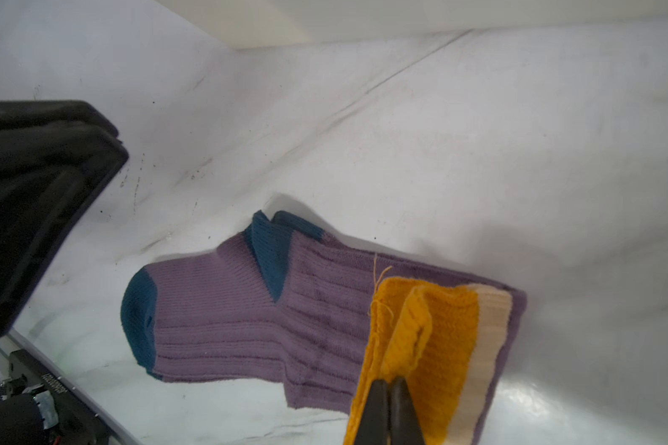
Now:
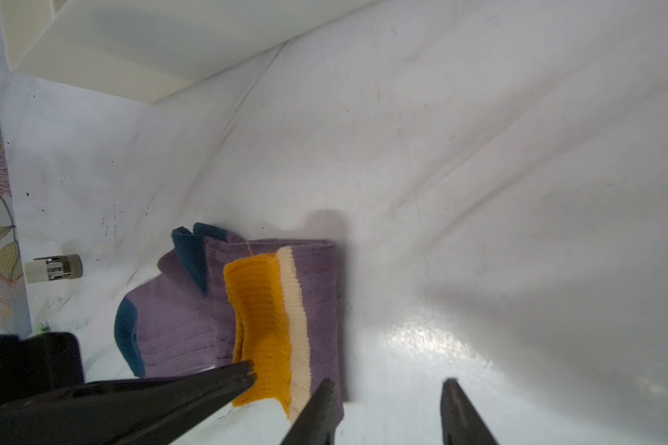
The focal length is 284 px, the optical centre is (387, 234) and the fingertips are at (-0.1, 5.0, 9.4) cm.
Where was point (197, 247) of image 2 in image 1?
[283, 243]
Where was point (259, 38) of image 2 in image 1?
[447, 19]
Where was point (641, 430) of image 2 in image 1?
out of view
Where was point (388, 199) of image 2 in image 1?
[580, 253]
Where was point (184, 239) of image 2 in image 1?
[268, 228]
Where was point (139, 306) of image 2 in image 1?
[161, 284]
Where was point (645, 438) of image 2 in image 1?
out of view
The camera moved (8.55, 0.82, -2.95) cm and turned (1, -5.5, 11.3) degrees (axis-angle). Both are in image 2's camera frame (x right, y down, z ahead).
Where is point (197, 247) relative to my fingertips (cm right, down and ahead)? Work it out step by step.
In image 1: (283, 243)
Lens distortion: small
With the camera's turn undone = (283, 243) rotated by (-1, 5.5, -11.3) degrees = (317, 265)
Parallax in x = 317 − 197 = 120 px
Pixels from centre = 317 − 387 = -70 px
Depth = (focal length × move right − pixels from centre × move ahead) ÷ parallax = (284 × 8.55 − (-70) × (-2.95)) ÷ 120 = (2428.2 − 206.5) ÷ 120 = 2221.7 ÷ 120 = 18.5 cm
Right of the camera = (x − centre x) × depth ÷ focal length = (197 − 387) × 18.5 ÷ 284 = -12.4 cm
Down from the camera = (y − centre y) × depth ÷ focal length = (247 − 234) × 18.5 ÷ 284 = 0.8 cm
From the fingertips = (right, down, depth) − fingertips = (-12.4, 0.8, 18.5) − (-0.1, 5.0, 9.4) = (-12.3, -4.2, 9.1) cm
Between the fingers? no
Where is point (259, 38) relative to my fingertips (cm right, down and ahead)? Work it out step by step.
In image 1: (447, 19)
Lens distortion: small
With the camera's turn undone = (447, 19) rotated by (-1, 5.5, -11.3) degrees = (431, 13)
Parallax in x = 431 − 259 = 172 px
Pixels from centre = 431 − 387 = 44 px
Depth = (focal length × move right − pixels from centre × move ahead) ÷ parallax = (284 × 8.55 − 44 × (-2.95)) ÷ 172 = (2428.2 − (-129.8)) ÷ 172 = 2558 ÷ 172 = 14.9 cm
Right of the camera ≈ -6.7 cm
Down from the camera ≈ -9.7 cm
From the fingertips = (right, down, depth) − fingertips = (-6.7, -9.7, 14.9) − (-0.1, 5.0, 9.4) = (-6.6, -14.7, 5.5) cm
Between the fingers? no
